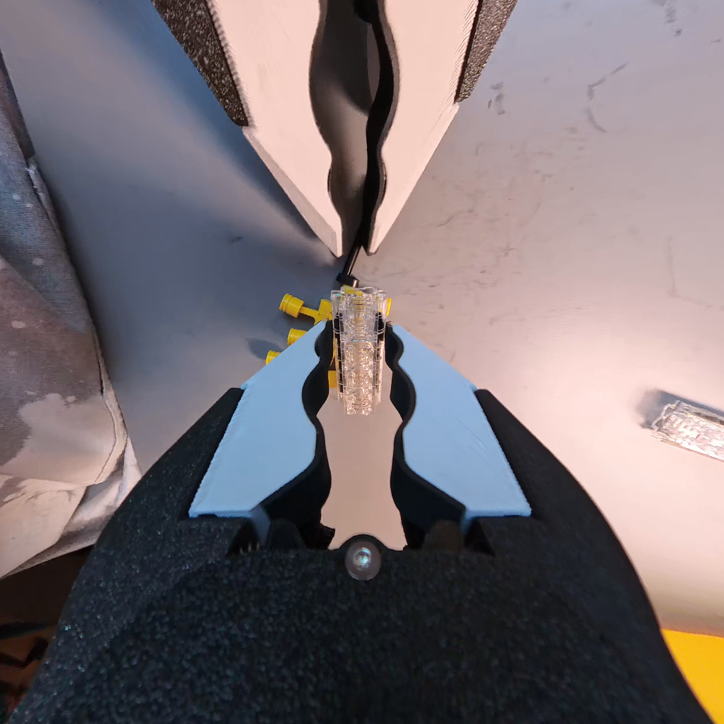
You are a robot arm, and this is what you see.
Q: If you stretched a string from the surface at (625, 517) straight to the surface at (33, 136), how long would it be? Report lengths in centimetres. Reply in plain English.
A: The vector from the surface at (625, 517) to the surface at (33, 136) has a length of 38.8 centimetres.
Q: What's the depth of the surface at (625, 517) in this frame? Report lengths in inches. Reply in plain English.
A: In camera coordinates, the surface at (625, 517) has a depth of 8.1 inches.
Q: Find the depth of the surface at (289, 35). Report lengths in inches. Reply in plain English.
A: The surface at (289, 35) appears at a camera distance of 2.9 inches.
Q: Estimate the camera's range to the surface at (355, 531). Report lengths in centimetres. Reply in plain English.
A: From the viewpoint of this photo, the surface at (355, 531) is 21.9 centimetres away.
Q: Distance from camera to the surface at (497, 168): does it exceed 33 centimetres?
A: nope
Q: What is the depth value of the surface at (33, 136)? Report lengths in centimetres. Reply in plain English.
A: The surface at (33, 136) is at a depth of 14.5 centimetres.
